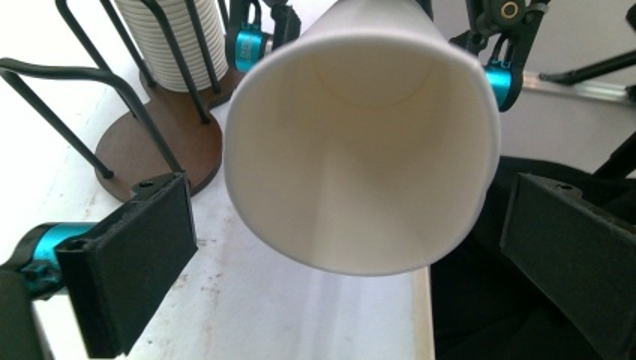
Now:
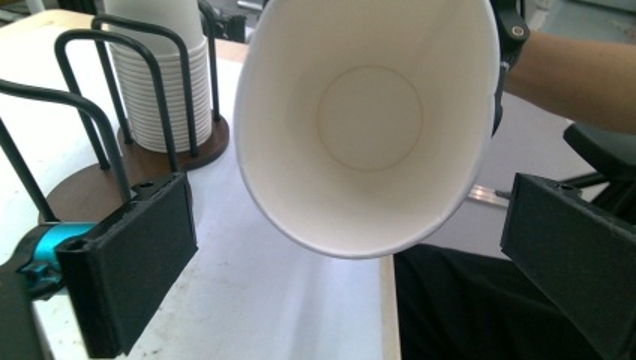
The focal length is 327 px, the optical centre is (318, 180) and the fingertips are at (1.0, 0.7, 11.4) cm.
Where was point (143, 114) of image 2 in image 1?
[158, 57]
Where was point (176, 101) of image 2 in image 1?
[188, 39]
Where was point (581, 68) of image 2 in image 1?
out of view
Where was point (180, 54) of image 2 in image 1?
out of view
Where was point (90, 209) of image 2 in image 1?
[135, 158]
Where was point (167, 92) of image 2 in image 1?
[176, 32]
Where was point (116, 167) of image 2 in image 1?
[144, 119]
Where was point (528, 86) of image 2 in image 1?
out of view
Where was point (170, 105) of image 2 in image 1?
[182, 45]
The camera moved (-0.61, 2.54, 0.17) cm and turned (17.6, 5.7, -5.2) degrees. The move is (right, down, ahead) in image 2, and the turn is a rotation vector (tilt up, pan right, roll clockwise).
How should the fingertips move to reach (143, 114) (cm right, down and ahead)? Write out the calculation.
Same point in image 1: (158, 57)
Lens distortion: small
With the camera's turn undone = (158, 57) rotated by (-17.6, -5.7, 5.2) degrees = (136, 144)
Disparity in y = 144 - 114 = 30 px
Pixels from centre = 144 - 180 = -36 px
Depth = (focal length * move down - pixels from centre * move ahead) / disparity = (327 * 2.54 - (-36) * 0.17) / 30 = (830.58 - (-6.12)) / 30 = 836.7 / 30 = 27.9 cm
Right of the camera ≈ -15.1 cm
Down from the camera ≈ -5.6 cm
From the fingertips = (right, down, depth) - fingertips = (-15.1, -5.6, 27.9) - (1.0, 0.7, 11.4) = (-16.1, -6.3, 16.5) cm
If I closed now, would that point be between the fingertips? no
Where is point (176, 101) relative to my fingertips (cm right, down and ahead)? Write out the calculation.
Same point in image 1: (188, 39)
Lens distortion: small
With the camera's turn undone = (188, 39) rotated by (-17.6, -5.7, 5.2) degrees = (170, 132)
Disparity in y = 132 - 101 = 31 px
Pixels from centre = 132 - 180 = -48 px
Depth = (focal length * move down - pixels from centre * move ahead) / disparity = (327 * 2.54 - (-48) * 0.17) / 31 = (830.58 - (-8.16)) / 31 = 838.74 / 31 = 27.1 cm
Right of the camera = (x - centre x) * depth / focal length = (176 - 318) * 27.1 / 327 = -11.8 cm
Down from the camera = (y - centre y) * depth / focal length = (101 - 180) * 27.1 / 327 = -6.5 cm
From the fingertips = (right, down, depth) - fingertips = (-11.8, -6.5, 27.1) - (1.0, 0.7, 11.4) = (-12.8, -7.2, 15.7) cm
If I closed now, would that point be between the fingertips? no
